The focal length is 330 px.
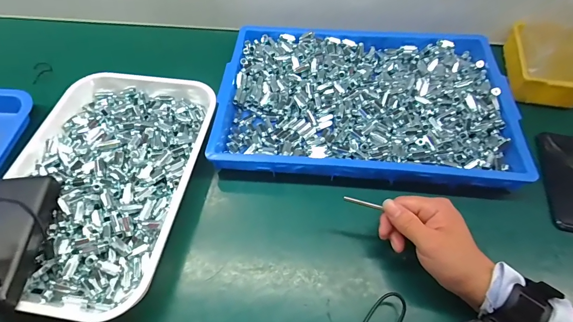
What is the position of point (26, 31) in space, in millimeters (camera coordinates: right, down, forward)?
(-523, -262, 674)

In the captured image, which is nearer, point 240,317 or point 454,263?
point 454,263

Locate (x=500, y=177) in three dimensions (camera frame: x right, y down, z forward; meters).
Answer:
(0.269, 0.020, 0.420)

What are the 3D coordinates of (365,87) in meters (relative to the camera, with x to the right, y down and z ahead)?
(0.127, -0.119, 0.539)

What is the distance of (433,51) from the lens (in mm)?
562

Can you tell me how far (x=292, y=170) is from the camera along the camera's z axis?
465 millimetres

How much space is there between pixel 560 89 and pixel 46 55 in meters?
0.866

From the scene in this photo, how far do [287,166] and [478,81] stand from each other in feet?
1.085

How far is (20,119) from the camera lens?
0.513 meters

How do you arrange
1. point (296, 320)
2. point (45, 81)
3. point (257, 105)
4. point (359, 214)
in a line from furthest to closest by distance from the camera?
point (45, 81) > point (257, 105) > point (359, 214) > point (296, 320)

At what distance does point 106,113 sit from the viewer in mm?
491

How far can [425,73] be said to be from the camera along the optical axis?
54.4 centimetres

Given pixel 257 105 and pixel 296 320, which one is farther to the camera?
pixel 257 105

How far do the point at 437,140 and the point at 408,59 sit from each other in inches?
7.34

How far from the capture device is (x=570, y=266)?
40.7 centimetres

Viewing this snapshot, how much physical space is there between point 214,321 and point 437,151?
356 millimetres

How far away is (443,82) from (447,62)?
0.166ft

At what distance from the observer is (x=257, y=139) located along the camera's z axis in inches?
19.54

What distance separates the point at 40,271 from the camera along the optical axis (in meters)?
0.391

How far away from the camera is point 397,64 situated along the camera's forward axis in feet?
1.885

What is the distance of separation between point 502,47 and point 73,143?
73.0cm

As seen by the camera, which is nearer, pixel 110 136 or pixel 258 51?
pixel 110 136

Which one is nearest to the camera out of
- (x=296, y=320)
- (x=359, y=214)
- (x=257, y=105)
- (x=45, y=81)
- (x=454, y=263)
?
(x=454, y=263)
